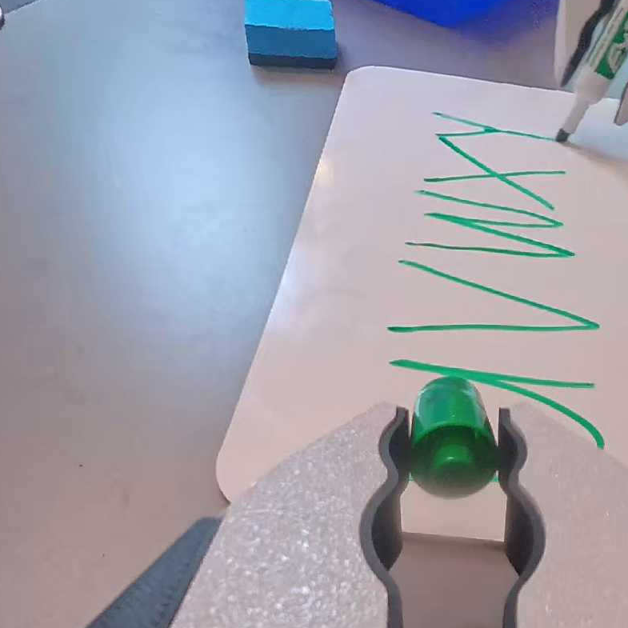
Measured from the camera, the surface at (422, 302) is 263 mm away.
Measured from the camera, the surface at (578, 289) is 267 mm away.
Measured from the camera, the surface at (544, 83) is 422 mm away.
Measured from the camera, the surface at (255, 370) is 237 mm away.
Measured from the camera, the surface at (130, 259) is 288 mm away.
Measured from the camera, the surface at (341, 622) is 73 mm away.
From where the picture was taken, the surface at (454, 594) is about 167 mm away.
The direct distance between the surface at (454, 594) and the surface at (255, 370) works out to 107 mm.
